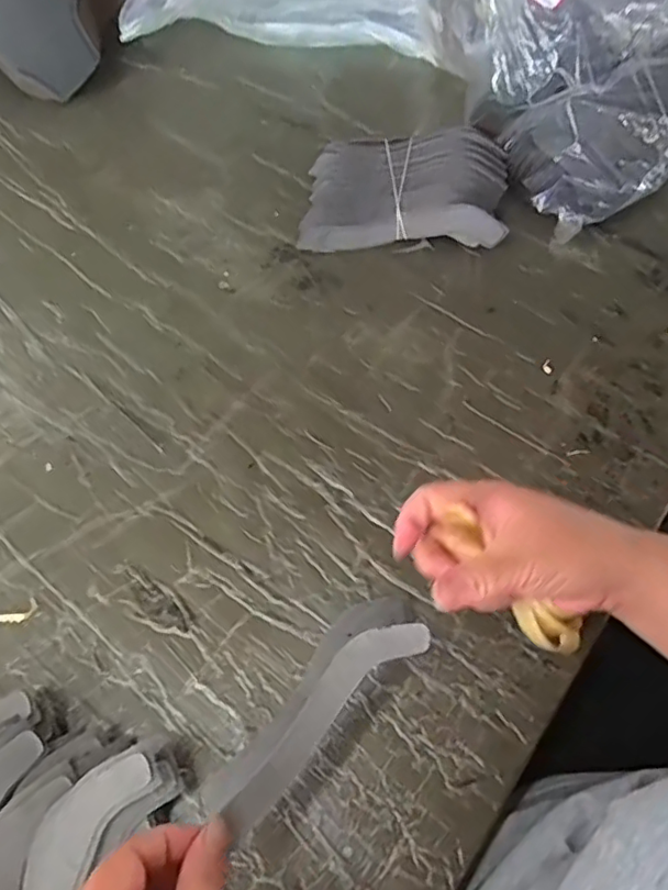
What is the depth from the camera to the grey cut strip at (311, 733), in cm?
31.8
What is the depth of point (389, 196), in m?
0.553
